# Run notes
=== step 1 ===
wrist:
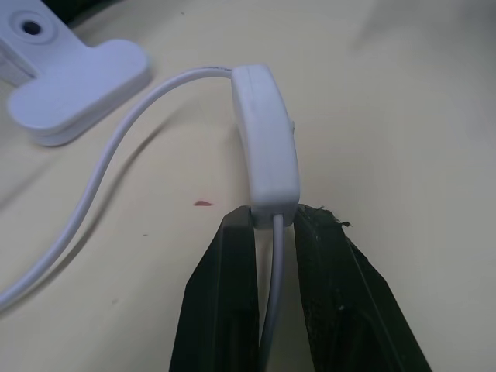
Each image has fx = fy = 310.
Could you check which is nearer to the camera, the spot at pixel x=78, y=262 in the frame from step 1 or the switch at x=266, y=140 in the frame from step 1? switch at x=266, y=140 in the frame from step 1
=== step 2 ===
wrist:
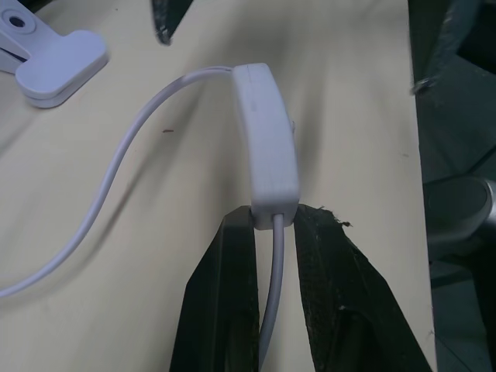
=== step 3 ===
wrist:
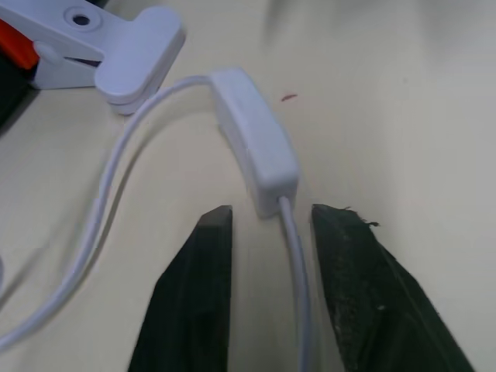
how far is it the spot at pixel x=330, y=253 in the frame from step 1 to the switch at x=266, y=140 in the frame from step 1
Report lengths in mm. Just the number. 38
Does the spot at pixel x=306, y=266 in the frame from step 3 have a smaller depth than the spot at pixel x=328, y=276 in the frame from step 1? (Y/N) N.
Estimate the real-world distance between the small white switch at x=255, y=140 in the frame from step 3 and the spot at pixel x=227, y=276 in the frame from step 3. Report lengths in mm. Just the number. 44
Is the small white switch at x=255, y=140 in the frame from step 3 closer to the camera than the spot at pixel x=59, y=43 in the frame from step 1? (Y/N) Y.
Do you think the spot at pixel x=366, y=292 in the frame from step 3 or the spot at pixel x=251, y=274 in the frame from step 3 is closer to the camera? spot at pixel x=366, y=292 in the frame from step 3
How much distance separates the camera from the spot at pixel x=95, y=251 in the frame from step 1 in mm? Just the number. 114
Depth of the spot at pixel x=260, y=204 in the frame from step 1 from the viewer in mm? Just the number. 84
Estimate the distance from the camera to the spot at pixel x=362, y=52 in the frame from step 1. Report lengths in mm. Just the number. 183
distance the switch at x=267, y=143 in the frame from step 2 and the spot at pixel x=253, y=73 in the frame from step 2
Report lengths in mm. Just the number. 30
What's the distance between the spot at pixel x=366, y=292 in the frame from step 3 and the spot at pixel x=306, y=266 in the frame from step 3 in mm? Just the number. 35
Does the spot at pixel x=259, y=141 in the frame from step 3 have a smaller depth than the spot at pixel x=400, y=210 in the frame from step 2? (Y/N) Y.
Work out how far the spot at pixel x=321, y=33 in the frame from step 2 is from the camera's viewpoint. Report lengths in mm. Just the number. 274
